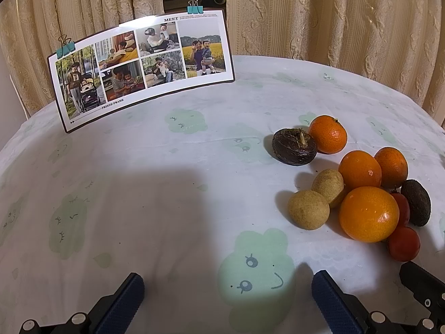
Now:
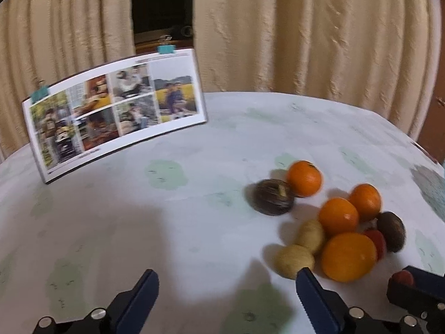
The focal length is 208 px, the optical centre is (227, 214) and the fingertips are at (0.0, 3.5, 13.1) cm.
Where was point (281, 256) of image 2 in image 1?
[294, 199]
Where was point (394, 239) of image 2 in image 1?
[418, 208]
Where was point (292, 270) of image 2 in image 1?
[305, 215]
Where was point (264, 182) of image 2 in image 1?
[285, 130]
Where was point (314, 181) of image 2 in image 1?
[338, 137]
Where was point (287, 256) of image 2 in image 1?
[301, 199]
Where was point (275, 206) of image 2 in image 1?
[294, 153]
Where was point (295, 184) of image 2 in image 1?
[318, 137]
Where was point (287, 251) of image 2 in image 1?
[301, 194]
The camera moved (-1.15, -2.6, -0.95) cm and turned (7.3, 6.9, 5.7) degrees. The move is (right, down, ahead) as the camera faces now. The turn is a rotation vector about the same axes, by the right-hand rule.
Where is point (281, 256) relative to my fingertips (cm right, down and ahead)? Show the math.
Match in image 1: (294, 199)
Lens distortion: small
Without the rotation = (294, 199) rotated by (-7.3, -6.9, -5.7) degrees = (267, 220)
Shift in y = 220 - 256 = -36 px
Pixels from centre = 220 - 214 = 6 px
Depth = (focal length * move down - pixels from centre * move ahead) / shift = (208 * (-2.6) - 6 * (-0.95)) / (-36) = (-540.8 - (-5.7)) / (-36) = -535.1 / (-36) = 14.9 cm
Right of the camera ~ 4.0 cm
Down from the camera ~ 3.1 cm
From the fingertips = (right, down, depth) - fingertips = (4.0, 3.1, 14.9) - (0.0, 3.5, 13.1) = (4.0, -0.4, 1.8) cm
Between the fingers? no
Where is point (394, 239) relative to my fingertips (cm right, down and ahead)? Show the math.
Match in image 1: (418, 208)
Lens distortion: too large to triangulate
Estimated depth ~ 14.7 cm
Right of the camera ~ 15.6 cm
Down from the camera ~ 2.3 cm
From the fingertips = (right, down, depth) - fingertips = (15.6, 2.3, 14.7) - (0.0, 3.5, 13.1) = (15.6, -1.2, 1.6) cm
Between the fingers? no
